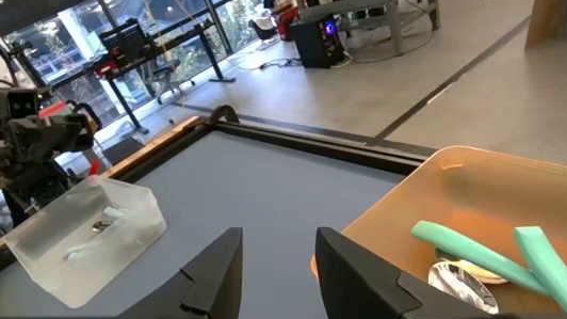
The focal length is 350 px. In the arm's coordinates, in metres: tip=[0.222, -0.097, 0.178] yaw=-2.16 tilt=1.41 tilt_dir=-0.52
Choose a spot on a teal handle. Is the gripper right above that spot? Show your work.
Teal handle: at (555, 277)
Where the gripper would land: below the picture
Offset right in the picture ≈ 0.139 m
Offset up in the picture ≈ 0.081 m
Picture right, in the arm's axes = (cos(yaw), sin(yaw)) = (cos(-2.16), sin(-2.16)) = (-0.556, -0.831)
Picture up, in the arm's axes = (-sin(yaw), cos(yaw)) = (0.831, -0.556)
Move = offset right · picture right + offset up · picture up = 0.139 · (-0.556, -0.831) + 0.081 · (0.831, -0.556) = (-0.010, -0.161) m
New position = tip + move = (0.222, -0.097) + (-0.010, -0.161) = (0.212, -0.258) m
Distance to move = √((-0.010)² + (-0.161)²) = 0.161 m
Lined up (within 0.02 m)? 0.161 ≥ 0.02, so no
